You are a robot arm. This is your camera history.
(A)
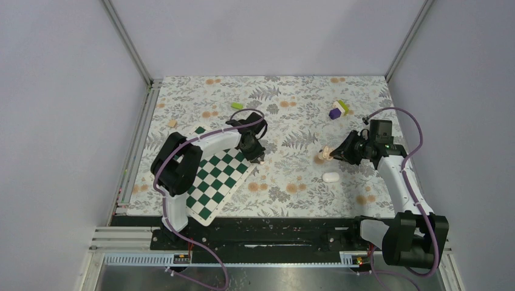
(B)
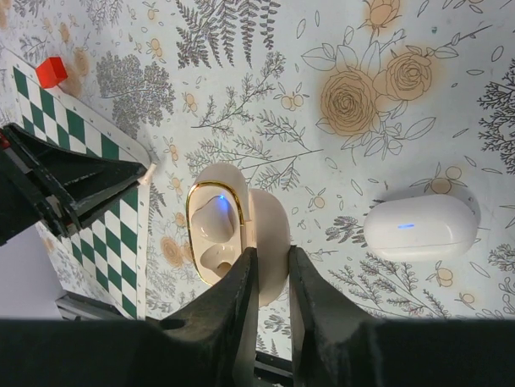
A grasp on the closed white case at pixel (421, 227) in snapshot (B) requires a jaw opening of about 3.9 cm.
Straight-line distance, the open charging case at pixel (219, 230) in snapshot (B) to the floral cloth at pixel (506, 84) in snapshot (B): 15.9 cm.
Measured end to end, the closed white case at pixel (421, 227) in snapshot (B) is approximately 6.6 cm.
